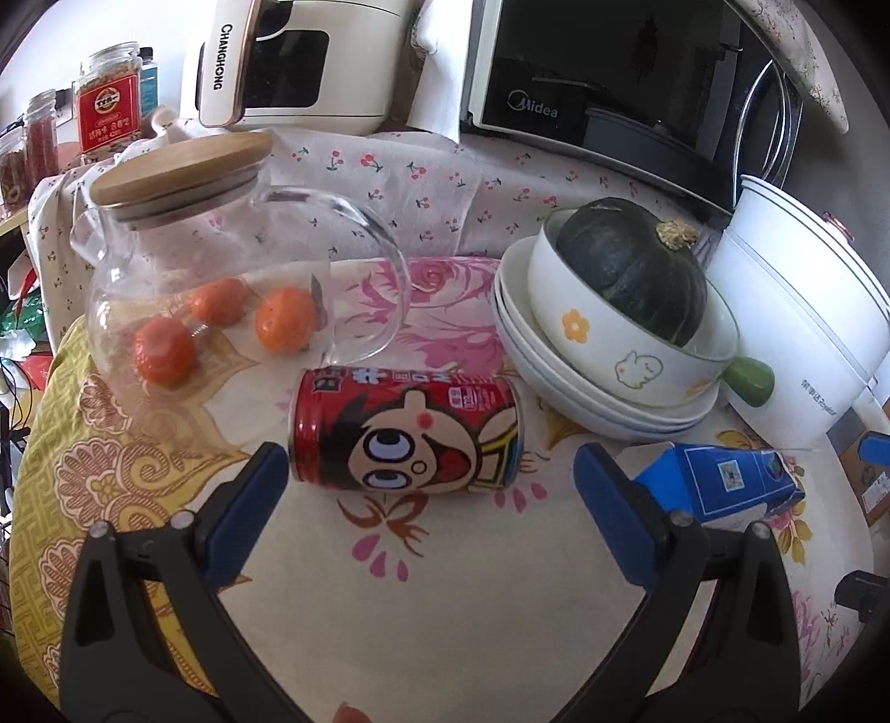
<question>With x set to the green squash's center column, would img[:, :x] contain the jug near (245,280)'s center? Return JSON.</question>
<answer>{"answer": "yes"}</answer>
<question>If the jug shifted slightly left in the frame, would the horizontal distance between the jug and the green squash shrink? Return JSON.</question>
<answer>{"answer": "no"}</answer>
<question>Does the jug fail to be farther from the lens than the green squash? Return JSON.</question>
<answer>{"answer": "no"}</answer>
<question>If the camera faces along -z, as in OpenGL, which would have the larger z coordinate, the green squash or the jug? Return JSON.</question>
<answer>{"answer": "the green squash"}</answer>
